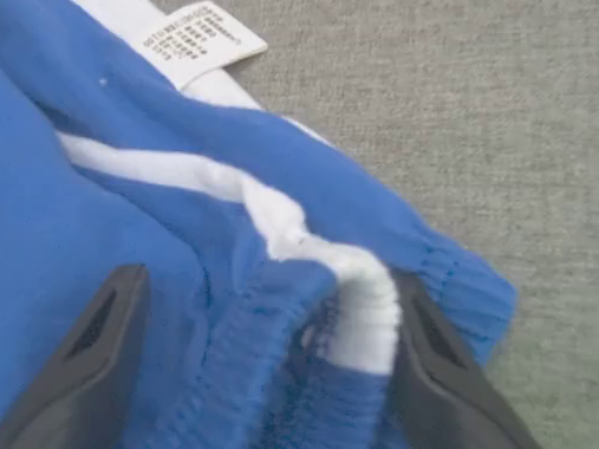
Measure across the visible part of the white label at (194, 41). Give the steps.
Physical size ≈ 2.4 cm
Opposite edges: (151, 61), (239, 22)
Apparent size = √((239 − 151)² + (61 − 22)²) = 96 px
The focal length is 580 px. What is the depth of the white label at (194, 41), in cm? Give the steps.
Distance = focal length × physical size / apparent size = 580 × 2.4 / 96 = 14.5 cm
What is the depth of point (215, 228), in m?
0.117
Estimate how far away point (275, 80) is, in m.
0.136
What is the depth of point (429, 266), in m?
0.101
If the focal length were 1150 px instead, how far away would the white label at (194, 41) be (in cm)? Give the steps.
Distance = focal length × physical size / apparent size = 1150 × 2.4 / 96 = 28.8 cm
